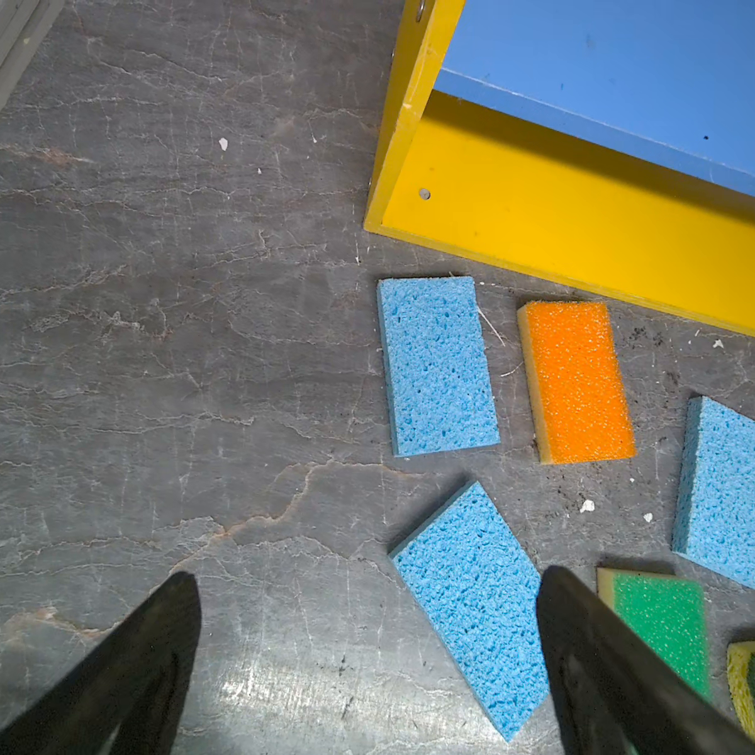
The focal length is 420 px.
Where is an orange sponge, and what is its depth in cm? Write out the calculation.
Position in the image: (579, 402)
Opposite edges: (563, 303), (589, 460)
Apparent size = sqrt((589 - 563)**2 + (460 - 303)**2) = 159 px
Physical size ~ 11.2 cm
Depth = focal length * physical size / apparent size = 420 * 11.2 / 159 = 29.6 cm
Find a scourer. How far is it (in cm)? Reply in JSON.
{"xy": [655, 601], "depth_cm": 28.7}
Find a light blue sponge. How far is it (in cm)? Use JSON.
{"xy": [730, 449], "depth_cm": 33.5}
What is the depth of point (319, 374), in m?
0.300
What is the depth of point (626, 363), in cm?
35.2
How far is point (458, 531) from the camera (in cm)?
27.6
